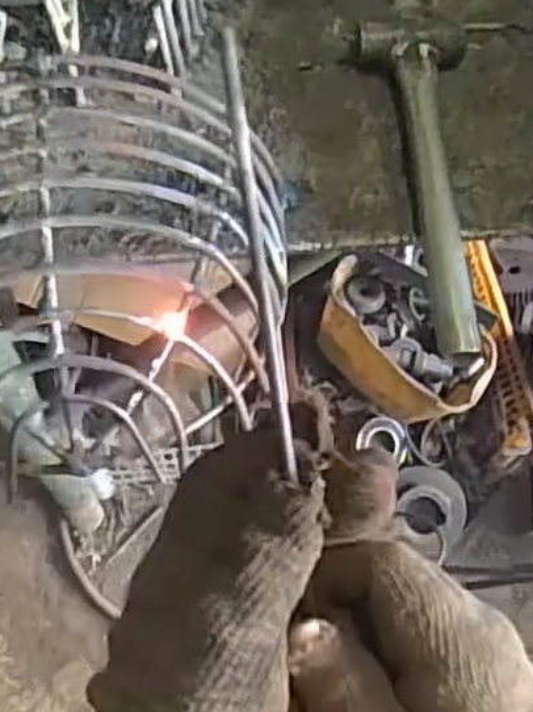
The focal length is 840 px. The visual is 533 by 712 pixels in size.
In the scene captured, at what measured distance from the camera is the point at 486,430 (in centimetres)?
130.7

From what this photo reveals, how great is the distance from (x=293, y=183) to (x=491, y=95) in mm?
151

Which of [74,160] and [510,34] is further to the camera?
[510,34]

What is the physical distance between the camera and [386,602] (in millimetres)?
293

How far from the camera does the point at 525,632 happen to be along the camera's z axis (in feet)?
4.219

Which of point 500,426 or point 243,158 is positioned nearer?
point 243,158

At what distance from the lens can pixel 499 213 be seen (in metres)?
0.517

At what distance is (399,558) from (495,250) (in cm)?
117.1

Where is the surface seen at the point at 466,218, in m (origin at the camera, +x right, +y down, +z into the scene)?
(0.124, -0.085, 0.515)

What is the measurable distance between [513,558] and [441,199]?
0.948 m

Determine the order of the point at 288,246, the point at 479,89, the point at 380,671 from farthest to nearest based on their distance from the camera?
the point at 479,89 > the point at 288,246 > the point at 380,671

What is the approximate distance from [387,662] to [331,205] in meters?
0.299

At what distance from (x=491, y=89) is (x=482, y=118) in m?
0.025

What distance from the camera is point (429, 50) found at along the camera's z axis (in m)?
0.536

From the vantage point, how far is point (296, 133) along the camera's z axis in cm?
53.5

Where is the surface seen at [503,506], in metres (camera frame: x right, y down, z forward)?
(0.370, 0.234, 1.312)

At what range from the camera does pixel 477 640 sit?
28.9 centimetres

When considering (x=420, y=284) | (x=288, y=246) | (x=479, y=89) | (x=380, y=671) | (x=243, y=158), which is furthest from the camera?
(x=420, y=284)

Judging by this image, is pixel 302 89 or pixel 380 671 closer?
pixel 380 671

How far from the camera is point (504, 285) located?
1.375 metres

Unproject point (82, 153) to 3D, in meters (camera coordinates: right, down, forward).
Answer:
(-0.114, -0.126, 0.516)

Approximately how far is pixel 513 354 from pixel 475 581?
0.359 m

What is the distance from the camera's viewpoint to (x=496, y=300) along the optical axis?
1318 millimetres
